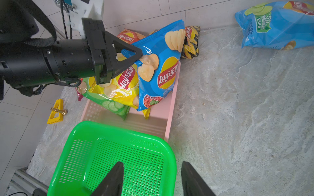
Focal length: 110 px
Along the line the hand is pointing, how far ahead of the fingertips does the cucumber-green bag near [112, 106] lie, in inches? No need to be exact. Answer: 11
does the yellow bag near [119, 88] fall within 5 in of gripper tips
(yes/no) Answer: no
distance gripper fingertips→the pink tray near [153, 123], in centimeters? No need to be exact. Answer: 31
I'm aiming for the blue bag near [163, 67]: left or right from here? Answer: right
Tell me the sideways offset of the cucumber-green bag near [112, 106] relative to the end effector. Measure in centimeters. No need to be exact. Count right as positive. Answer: -15
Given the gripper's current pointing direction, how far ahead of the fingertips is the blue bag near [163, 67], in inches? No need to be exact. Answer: 8
